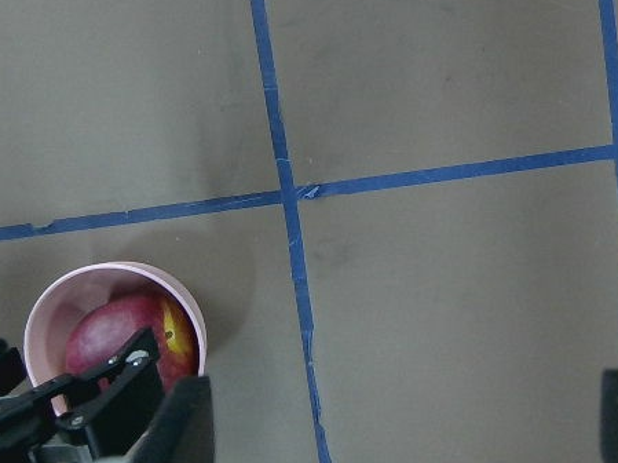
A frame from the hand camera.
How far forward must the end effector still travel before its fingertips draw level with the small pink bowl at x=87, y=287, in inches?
11.2
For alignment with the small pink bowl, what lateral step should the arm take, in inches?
left: 8.0
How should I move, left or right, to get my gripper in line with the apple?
left
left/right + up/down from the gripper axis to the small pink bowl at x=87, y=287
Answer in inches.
left: 8.0 / down: 2.5
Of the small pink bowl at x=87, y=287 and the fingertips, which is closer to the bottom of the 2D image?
the fingertips
